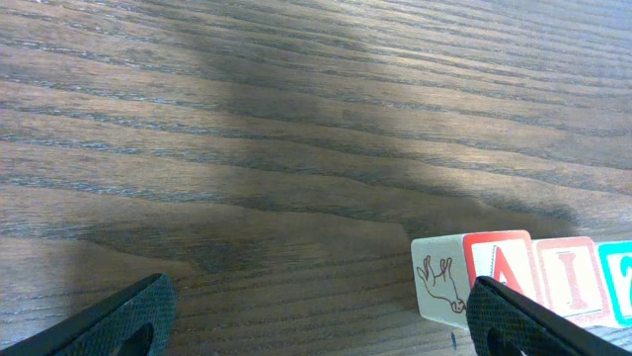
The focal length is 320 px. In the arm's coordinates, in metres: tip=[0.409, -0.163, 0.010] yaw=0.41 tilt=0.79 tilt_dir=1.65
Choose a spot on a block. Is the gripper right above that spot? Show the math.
Block: at (615, 252)
Spot straight below the gripper: (298, 288)
Error right in the picture ≈ 0.117 m
Error up in the picture ≈ 0.013 m
Picture right, in the arm's axes = (cos(yaw), sin(yaw)) = (cos(0.41), sin(0.41)) = (0.917, 0.399)
Picture up, in the arm's axes = (-sin(yaw), cos(yaw)) = (-0.399, 0.917)
Move = error right × picture right + error up × picture up = 0.117 × (0.917, 0.399) + 0.013 × (-0.399, 0.917) = (0.102, 0.059) m
New position = tip + move = (0.409, -0.163) + (0.102, 0.059) = (0.511, -0.104) m
Length of the move = √(0.102² + 0.059²) = 0.118 m
Lined up (within 0.02 m)? 0.118 ≥ 0.02, so no
